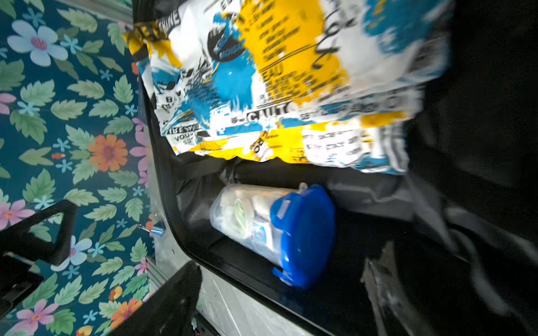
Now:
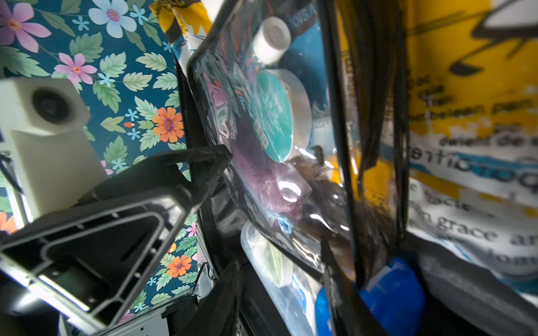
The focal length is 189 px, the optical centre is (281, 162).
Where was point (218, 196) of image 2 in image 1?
[184, 193]
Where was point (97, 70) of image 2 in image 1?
[17, 99]
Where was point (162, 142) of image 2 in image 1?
[101, 171]
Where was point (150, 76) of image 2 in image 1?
[84, 104]
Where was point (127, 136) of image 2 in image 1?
[55, 169]
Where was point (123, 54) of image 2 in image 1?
[50, 81]
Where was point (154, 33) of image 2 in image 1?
[89, 61]
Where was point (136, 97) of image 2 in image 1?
[68, 126]
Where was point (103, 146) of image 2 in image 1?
[22, 183]
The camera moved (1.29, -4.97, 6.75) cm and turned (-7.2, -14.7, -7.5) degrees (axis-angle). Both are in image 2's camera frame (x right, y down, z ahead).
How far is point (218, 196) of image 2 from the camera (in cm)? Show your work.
In image 1: (184, 193)
Lens distortion: small
With the camera's turn undone = (184, 193) rotated by (7.2, 14.7, 7.5) degrees = (238, 159)
Shift in y = 159 - 196 = -37 px
Pixels from centre = 159 - 162 = -3 px
Depth = (focal length * move down - pixels from centre * move ahead) / shift = (189 * (-4.97) - (-3) * 6.75) / (-37) = (-939.33 - (-20.25)) / (-37) = -919.08 / (-37) = 24.8 cm
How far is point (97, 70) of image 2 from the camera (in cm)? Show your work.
In image 1: (17, 99)
Lens distortion: small, but non-square pixels can throw off triangulation
Depth by eye ~ 48.5 cm
